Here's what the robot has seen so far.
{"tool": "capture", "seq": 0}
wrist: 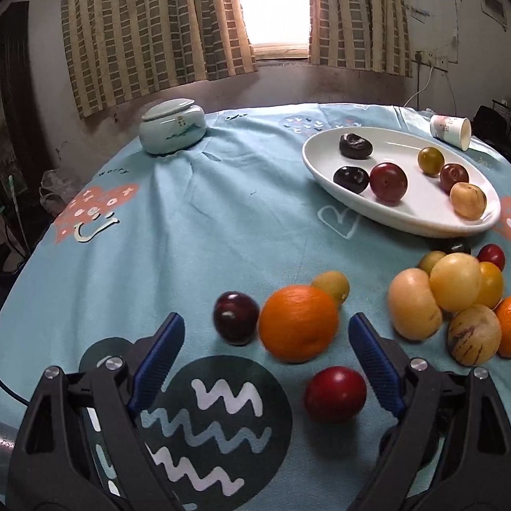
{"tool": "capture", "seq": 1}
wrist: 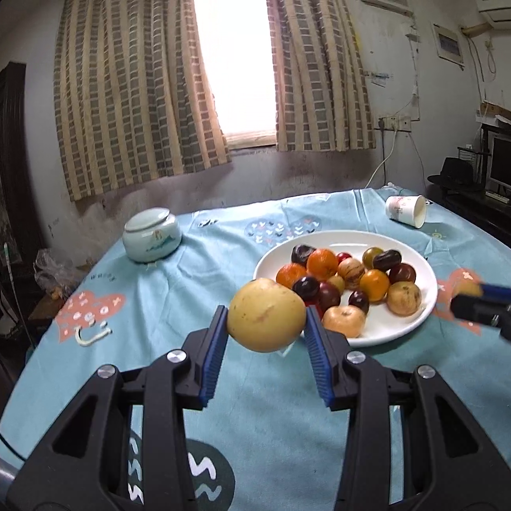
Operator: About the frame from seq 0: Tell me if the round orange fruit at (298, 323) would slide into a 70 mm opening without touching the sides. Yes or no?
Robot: Yes.
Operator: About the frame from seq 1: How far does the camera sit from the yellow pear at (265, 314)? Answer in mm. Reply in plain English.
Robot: 102 mm from the camera.
